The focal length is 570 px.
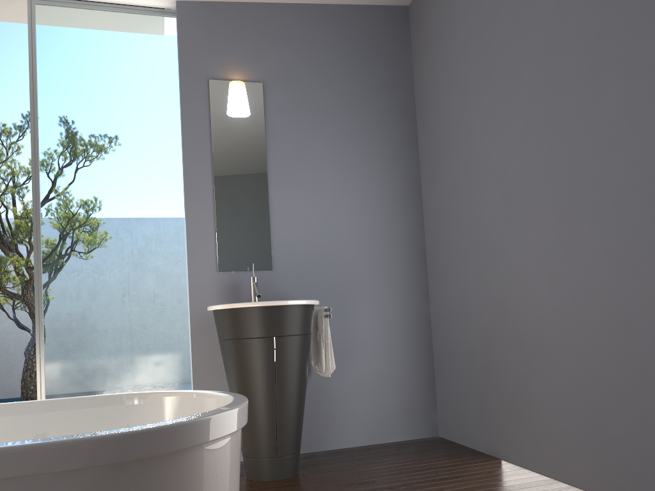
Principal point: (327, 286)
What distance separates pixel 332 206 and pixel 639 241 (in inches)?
81.2

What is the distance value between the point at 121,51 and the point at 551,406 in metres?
3.37

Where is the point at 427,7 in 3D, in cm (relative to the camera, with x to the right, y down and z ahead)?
(69, -193, 391)

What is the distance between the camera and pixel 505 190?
3121mm

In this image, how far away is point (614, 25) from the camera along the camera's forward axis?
7.71 feet

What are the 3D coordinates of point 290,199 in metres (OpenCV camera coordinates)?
(-0.25, -0.58, 3.81)

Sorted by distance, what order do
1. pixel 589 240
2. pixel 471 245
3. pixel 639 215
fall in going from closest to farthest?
1. pixel 639 215
2. pixel 589 240
3. pixel 471 245

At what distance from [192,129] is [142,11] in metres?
0.88

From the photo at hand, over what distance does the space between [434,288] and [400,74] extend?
1.58 meters

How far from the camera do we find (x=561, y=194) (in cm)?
270

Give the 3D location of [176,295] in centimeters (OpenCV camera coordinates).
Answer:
(-98, 6, 366)

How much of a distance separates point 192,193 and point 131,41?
1.09 meters

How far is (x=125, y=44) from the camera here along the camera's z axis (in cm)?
370

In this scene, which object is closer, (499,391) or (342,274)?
(499,391)

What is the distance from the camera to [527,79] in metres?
2.91

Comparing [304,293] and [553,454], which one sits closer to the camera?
[553,454]

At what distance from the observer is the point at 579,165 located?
2.57m

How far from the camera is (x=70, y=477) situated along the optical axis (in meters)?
1.15

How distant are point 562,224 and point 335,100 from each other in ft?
6.35

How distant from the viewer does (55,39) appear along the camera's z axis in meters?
3.58

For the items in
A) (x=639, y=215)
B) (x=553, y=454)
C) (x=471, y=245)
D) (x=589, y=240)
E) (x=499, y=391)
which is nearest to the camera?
(x=639, y=215)

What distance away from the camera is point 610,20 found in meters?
2.37

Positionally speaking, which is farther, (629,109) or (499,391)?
(499,391)
